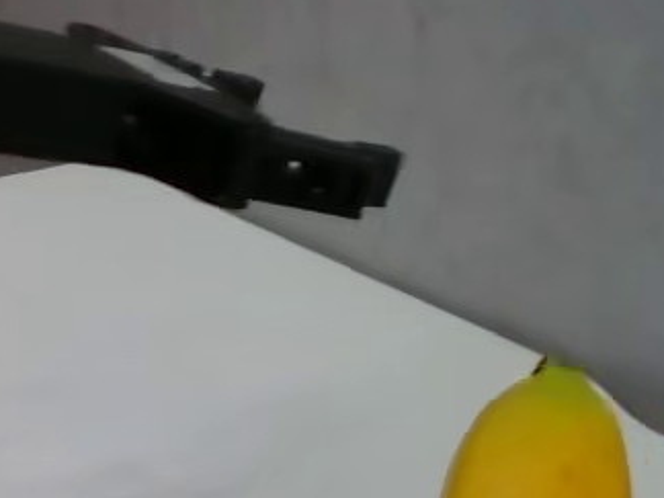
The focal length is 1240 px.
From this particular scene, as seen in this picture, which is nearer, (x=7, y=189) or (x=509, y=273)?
(x=509, y=273)

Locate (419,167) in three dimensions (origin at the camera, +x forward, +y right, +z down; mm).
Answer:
(707, 49, -46)

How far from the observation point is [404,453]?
1.893 ft

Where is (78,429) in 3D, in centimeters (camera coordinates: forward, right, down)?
(55.3, -11.4, 8.2)

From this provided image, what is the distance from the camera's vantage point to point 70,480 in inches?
20.33

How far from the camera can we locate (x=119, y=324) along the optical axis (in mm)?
650

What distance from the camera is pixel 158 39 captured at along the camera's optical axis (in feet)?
2.63

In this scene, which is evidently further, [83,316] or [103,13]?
[103,13]

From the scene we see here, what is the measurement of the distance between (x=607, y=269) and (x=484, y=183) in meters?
0.08

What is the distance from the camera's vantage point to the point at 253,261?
750mm

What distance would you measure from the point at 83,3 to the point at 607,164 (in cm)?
38.8

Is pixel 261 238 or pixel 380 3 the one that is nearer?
pixel 380 3

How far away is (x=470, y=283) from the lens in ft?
2.33

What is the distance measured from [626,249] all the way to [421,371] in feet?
0.40

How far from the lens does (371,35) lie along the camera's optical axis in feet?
2.30

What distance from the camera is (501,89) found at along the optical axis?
0.66 meters

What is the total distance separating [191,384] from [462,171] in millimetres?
197

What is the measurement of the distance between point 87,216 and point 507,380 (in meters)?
0.29

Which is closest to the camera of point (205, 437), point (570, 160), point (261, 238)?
point (205, 437)

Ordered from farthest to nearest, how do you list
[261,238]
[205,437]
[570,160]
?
[261,238] > [570,160] > [205,437]

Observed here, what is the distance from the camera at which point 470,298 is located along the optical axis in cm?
71.3

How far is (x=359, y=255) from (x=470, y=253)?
0.263ft

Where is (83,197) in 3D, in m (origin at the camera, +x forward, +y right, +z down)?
(0.801, -0.163, -0.034)
